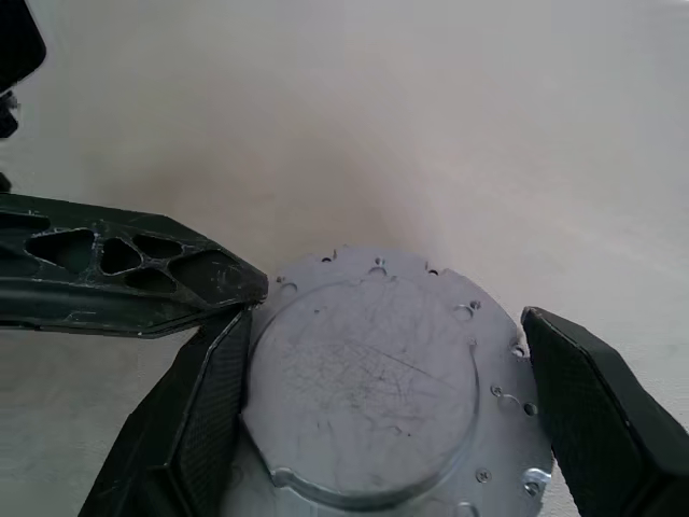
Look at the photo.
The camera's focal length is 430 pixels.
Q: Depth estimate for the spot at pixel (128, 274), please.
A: about 8.3 cm
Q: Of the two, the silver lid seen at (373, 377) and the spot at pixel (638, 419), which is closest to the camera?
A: the spot at pixel (638, 419)
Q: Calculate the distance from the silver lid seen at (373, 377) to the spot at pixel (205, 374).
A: about 3.3 cm
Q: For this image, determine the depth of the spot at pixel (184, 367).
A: about 7.3 cm
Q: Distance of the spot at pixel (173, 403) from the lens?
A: about 6.6 cm
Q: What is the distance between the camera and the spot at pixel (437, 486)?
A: about 7.4 cm
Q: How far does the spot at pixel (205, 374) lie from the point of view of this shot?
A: about 7.1 cm
